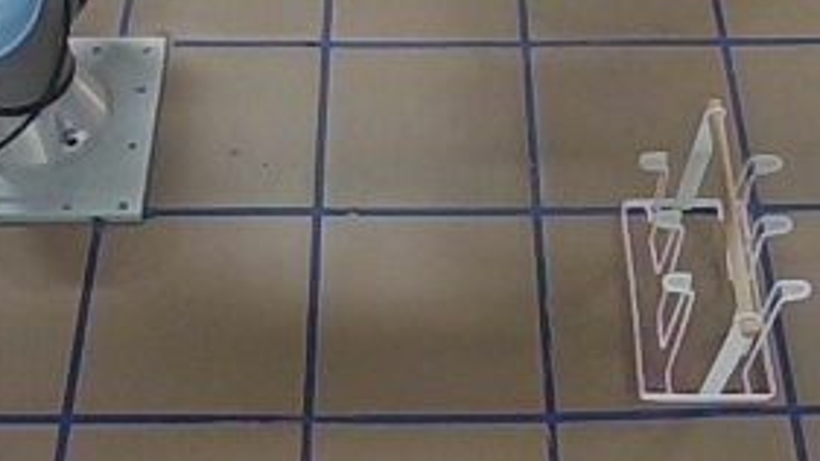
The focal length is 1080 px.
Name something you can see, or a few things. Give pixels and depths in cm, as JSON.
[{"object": "white wire cup rack", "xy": [701, 310], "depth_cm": 111.5}]
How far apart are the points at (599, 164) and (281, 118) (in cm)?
36.9
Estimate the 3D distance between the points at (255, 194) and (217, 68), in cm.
18.7
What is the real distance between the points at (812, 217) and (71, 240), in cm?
80.5
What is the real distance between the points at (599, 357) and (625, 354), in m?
0.03
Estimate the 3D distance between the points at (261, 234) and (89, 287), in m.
0.19
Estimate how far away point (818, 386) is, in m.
1.07
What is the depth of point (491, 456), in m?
1.04
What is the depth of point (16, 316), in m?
1.12
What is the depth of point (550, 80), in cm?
126.7
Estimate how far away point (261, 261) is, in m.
1.15
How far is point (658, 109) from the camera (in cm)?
125.2
